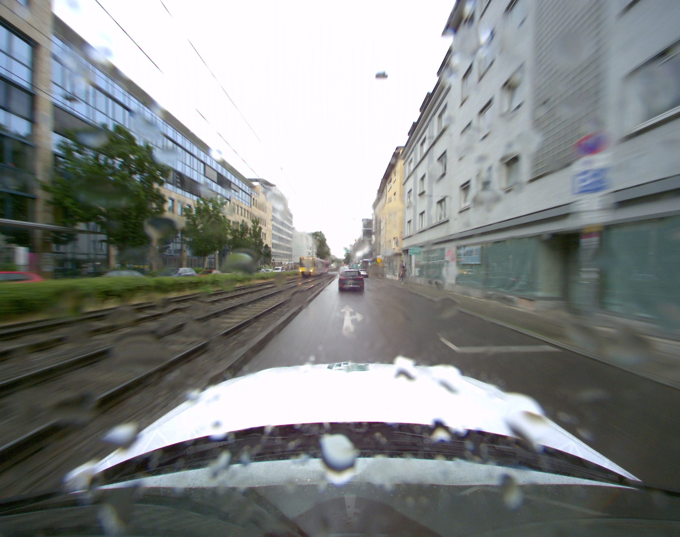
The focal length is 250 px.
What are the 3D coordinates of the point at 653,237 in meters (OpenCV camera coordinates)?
(6.27, -0.59, 5.16)

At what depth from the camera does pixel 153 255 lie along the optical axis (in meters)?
26.8

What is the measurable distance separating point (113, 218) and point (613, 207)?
1100 inches

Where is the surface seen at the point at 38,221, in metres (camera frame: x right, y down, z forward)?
(-20.20, -2.97, 16.80)

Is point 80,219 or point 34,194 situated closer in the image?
point 34,194

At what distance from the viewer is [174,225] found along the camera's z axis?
29.9m

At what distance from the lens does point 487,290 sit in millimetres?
11089

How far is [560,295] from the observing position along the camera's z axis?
8.40 m

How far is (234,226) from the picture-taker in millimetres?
41051

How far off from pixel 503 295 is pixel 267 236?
2443 inches

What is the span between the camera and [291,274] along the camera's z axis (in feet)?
133

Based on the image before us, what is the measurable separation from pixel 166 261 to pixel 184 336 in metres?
28.3

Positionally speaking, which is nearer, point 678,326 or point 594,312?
point 678,326

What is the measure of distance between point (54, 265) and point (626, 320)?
2883 cm

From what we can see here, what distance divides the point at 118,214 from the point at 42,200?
16.1ft

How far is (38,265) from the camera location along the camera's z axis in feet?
55.2

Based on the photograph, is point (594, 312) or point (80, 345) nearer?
point (80, 345)

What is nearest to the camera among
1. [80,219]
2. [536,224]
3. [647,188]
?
[647,188]

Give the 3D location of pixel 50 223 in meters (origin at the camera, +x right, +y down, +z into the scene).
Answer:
(-19.91, -2.89, 17.23)

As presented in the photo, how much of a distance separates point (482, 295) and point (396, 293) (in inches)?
201

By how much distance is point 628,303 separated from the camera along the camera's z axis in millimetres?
5652

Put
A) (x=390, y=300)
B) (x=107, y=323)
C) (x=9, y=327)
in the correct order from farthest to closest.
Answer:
(x=390, y=300)
(x=107, y=323)
(x=9, y=327)

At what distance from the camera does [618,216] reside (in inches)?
227
